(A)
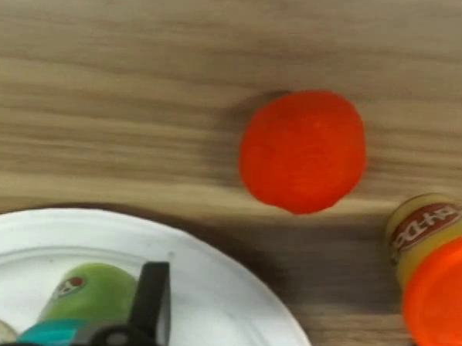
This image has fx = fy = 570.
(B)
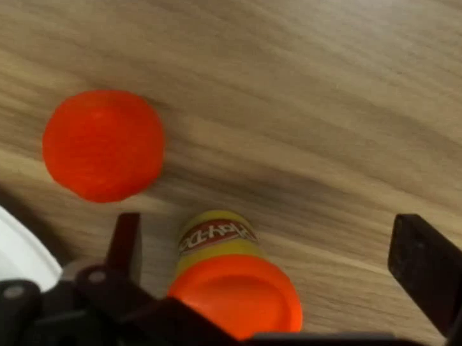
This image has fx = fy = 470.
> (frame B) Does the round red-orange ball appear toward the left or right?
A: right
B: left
B
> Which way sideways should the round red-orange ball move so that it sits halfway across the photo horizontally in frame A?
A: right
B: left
B
